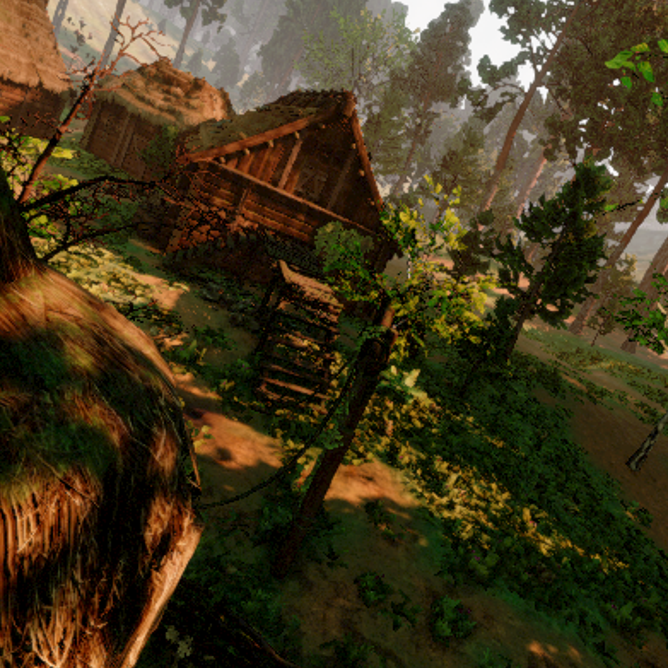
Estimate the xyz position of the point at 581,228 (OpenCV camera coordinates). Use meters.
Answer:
(10.25, -4.37, 21.16)

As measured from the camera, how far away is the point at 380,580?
338 inches

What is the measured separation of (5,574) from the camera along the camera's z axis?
1.58 meters

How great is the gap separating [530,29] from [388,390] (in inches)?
1767

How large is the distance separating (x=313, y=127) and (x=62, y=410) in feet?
67.6

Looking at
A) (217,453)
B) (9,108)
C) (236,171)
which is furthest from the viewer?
(9,108)

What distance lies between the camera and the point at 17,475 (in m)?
1.63

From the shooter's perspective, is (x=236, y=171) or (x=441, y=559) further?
(x=236, y=171)

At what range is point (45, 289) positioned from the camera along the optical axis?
2141 millimetres

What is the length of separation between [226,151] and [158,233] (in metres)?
4.17

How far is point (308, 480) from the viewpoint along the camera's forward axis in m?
8.08

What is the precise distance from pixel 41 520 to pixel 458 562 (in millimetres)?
9122

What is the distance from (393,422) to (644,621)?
6.60 meters

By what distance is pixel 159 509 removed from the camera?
2.23 meters

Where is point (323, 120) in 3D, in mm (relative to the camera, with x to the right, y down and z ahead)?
(-270, -7944, 20262)

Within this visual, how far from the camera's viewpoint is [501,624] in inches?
336

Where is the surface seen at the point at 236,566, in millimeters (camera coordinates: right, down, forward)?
(-1291, 3236, 8054)

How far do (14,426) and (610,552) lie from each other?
45.4ft

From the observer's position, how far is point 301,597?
313 inches

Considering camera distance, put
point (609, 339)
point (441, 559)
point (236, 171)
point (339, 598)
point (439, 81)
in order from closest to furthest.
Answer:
1. point (339, 598)
2. point (441, 559)
3. point (236, 171)
4. point (609, 339)
5. point (439, 81)

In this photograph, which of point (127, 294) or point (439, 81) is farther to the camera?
point (439, 81)

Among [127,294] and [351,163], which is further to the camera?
[351,163]

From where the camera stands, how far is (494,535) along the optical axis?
10631 mm
